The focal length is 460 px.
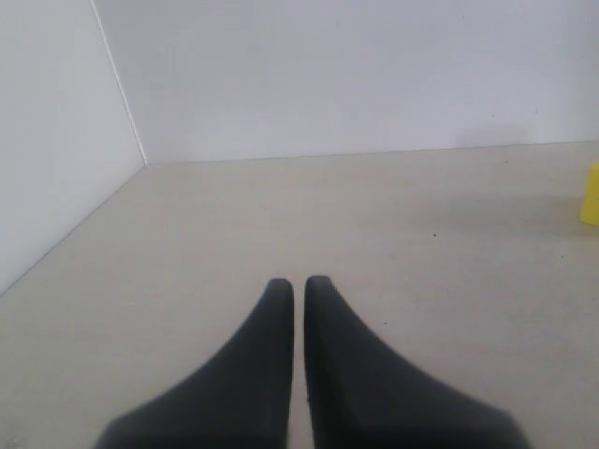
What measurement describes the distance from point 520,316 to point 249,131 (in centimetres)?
48.0

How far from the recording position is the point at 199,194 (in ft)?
2.146

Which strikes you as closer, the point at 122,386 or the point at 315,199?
the point at 122,386

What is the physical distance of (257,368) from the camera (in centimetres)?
7.2

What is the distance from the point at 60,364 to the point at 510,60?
0.609 meters

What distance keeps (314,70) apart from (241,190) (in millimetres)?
199

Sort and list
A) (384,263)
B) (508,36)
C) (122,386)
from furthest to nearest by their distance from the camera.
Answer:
1. (508,36)
2. (384,263)
3. (122,386)

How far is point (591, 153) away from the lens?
24.12 inches

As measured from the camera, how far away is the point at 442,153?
0.673 m

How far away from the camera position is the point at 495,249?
0.458 metres

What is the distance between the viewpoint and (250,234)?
0.541 meters

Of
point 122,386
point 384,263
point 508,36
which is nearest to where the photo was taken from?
point 122,386

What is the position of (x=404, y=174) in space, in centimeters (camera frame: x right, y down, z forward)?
(14.6, -4.0, 63.0)

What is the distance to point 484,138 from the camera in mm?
660

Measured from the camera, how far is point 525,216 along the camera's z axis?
0.501 m

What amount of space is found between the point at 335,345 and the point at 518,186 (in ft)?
1.794

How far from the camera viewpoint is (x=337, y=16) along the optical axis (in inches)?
23.96

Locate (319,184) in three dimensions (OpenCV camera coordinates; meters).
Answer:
(0.030, -0.026, 0.633)

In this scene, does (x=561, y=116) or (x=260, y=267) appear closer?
(x=260, y=267)

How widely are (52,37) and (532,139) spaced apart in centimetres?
64.7

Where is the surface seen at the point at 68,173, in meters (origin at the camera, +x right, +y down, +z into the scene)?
(-0.304, -0.040, 0.616)

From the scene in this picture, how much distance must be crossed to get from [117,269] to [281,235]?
0.183 metres

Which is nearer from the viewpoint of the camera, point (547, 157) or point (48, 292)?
point (48, 292)
